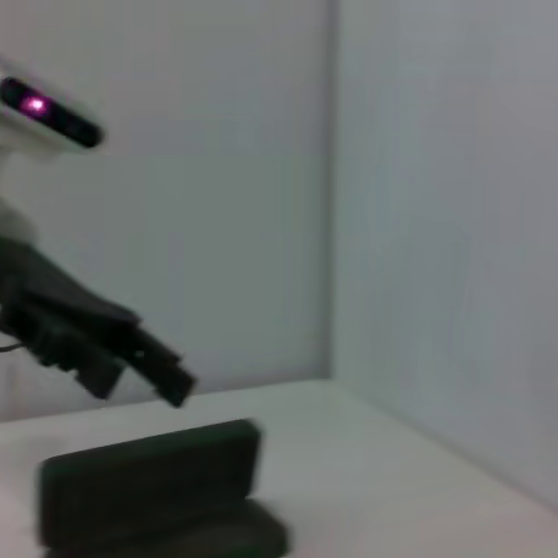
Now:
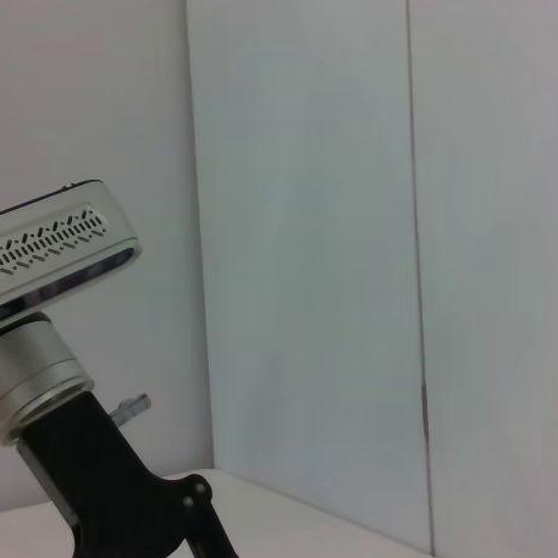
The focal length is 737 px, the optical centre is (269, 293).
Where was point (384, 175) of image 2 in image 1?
[552, 38]
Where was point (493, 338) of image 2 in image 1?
out of view
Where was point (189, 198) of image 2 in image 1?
[313, 76]
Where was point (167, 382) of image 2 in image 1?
[280, 285]
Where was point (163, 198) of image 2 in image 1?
[282, 75]
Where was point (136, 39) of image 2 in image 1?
out of view
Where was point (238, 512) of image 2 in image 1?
[347, 433]
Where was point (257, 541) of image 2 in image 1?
[363, 471]
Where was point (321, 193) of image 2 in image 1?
[468, 65]
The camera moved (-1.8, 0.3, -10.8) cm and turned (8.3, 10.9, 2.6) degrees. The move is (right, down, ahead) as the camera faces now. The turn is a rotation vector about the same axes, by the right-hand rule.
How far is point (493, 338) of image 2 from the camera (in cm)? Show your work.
Match in image 1: out of view, so can't triangulate
Depth by eye: about 59.1 cm
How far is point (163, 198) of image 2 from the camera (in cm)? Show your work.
Match in image 1: (282, 75)
Lens distortion: small
With the camera's turn undone = (282, 75) rotated by (-8.3, -10.9, -2.6) degrees = (135, 188)
Disparity in x = 135 - 163 = -28 px
Pixels from centre = 135 - 269 = -134 px
Depth = (focal length * move right - pixels from centre * move ahead) / disparity = (737 * (-1.8) - (-134) * (-10.8)) / (-28) = (-1326.6 - 1447.2) / (-28) = -2773.8 / (-28) = 99.1 cm
